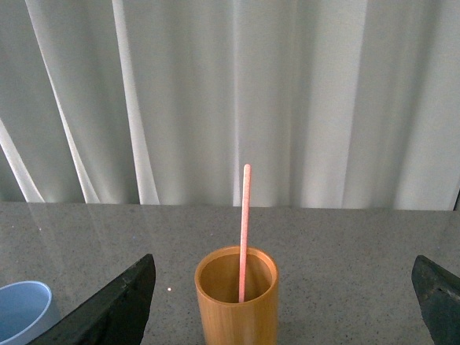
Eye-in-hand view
[request] Robot, how far forward along the gripper's axis is the pink chopstick from your fingertips, in inches? Answer in JSON.
[reply] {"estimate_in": 8.7}
[request] Distance and direction, both horizontal and vertical, from the gripper's aim to the brown holder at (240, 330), in inches? Answer in JSON. Use signs: + is right and down.
[reply] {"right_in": -0.8, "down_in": 7.5}
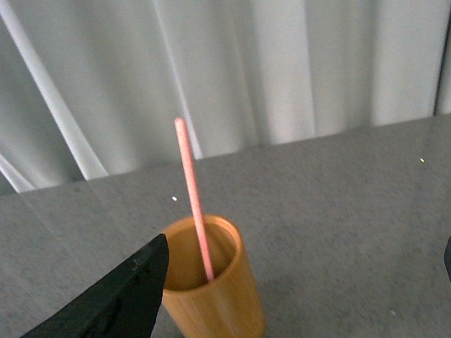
[request] Robot, how far forward along the gripper's axis is the pink chopstick from your fingertips, in inches? Answer in JSON.
[reply] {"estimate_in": 7.3}
[request] Distance and direction, both horizontal and vertical, from the gripper's aim to the brown holder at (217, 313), in inches? Answer in JSON. Use signs: + is right and down.
[reply] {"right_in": -2.0, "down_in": 6.6}
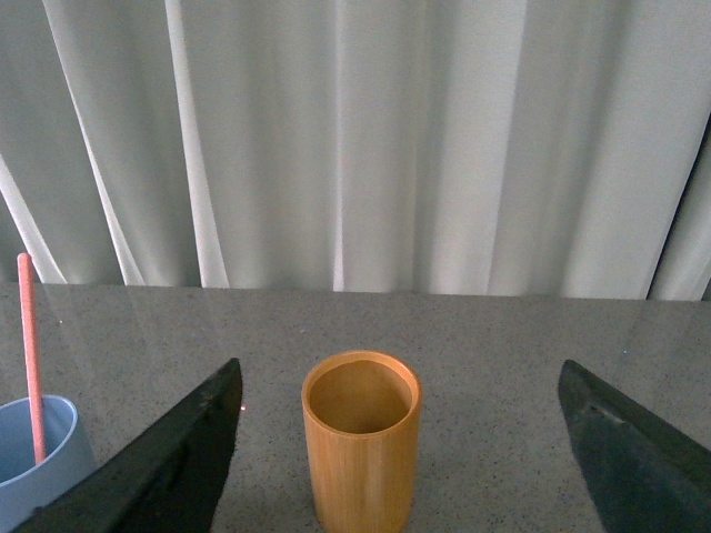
[request] Robot, how far forward along the gripper's axis is the pink chopstick from your fingertips, in inches? Answer in JSON.
[reply] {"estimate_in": 7.8}
